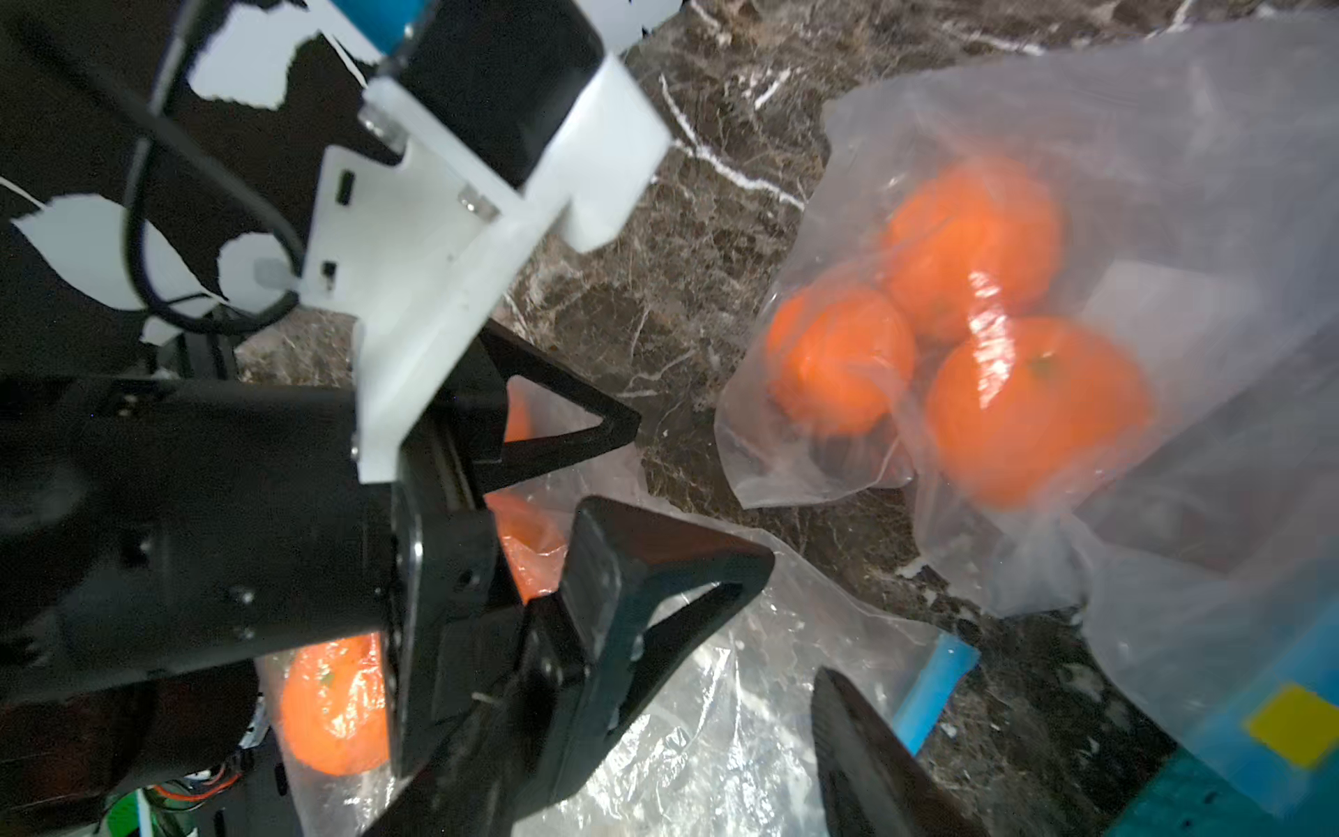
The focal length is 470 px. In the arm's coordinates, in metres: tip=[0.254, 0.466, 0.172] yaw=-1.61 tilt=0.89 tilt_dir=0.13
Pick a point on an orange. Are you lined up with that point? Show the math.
Orange: at (1039, 396)
Spot straight below the gripper: (727, 669)
Offset right in the picture ≈ 0.130 m
Offset up in the picture ≈ 0.093 m
Picture right, in the arm's axes = (cos(yaw), sin(yaw)) = (cos(-1.61), sin(-1.61)) = (-0.039, -0.999)
Picture up, in the arm's axes = (-sin(yaw), cos(yaw)) = (0.999, -0.039)
Move = offset right × picture right + offset up × picture up = 0.130 × (-0.039, -0.999) + 0.093 × (0.999, -0.039) = (0.088, -0.133) m
New position = tip + move = (0.254, 0.466) + (0.088, -0.133) = (0.342, 0.333) m
Distance to move = √(0.088² + (-0.133)²) = 0.159 m
Lined up (within 0.02 m)? 0.159 ≥ 0.02, so no
